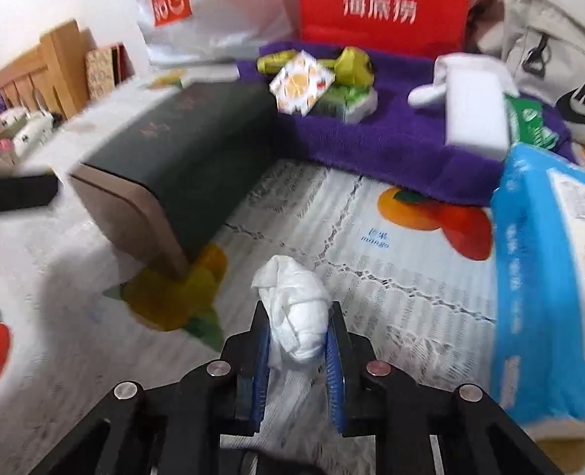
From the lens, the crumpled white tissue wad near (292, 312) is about 10.6 centimetres away.
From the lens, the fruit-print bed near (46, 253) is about 17.8 centimetres away.
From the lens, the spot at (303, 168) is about 21.8 centimetres away.
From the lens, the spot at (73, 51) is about 58.2 centimetres away.
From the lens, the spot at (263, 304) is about 11.3 centimetres away.
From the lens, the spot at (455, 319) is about 13.9 centimetres away.
